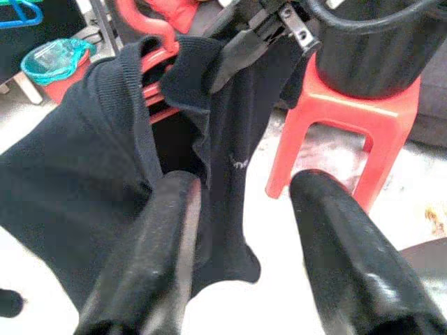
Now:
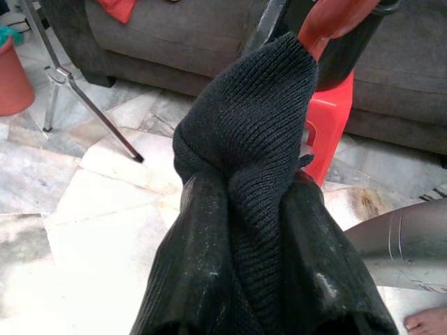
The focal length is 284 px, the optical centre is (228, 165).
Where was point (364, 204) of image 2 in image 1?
[427, 217]
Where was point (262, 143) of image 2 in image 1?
moved
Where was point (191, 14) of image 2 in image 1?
hidden
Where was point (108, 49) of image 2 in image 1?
hidden
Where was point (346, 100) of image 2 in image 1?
[410, 109]
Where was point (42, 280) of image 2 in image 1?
hidden
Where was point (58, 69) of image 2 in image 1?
hidden
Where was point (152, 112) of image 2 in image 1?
hidden
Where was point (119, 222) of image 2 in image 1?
hidden
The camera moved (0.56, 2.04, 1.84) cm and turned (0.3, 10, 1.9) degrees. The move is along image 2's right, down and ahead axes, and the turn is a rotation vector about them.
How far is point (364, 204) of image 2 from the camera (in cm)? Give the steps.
In image 1: (427, 217)
Lens distortion: small
Corrected for the turn = (427, 217) rotated by (-0.3, -10, -1.9) degrees = (362, 208)
Disparity in y = 208 − 204 = 4 px, too small to triangulate
Depth by eye ≈ 98.1 cm
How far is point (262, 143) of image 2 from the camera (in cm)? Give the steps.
In image 1: it moved, so can't triangulate
Depth by eye ≈ 7.2 cm
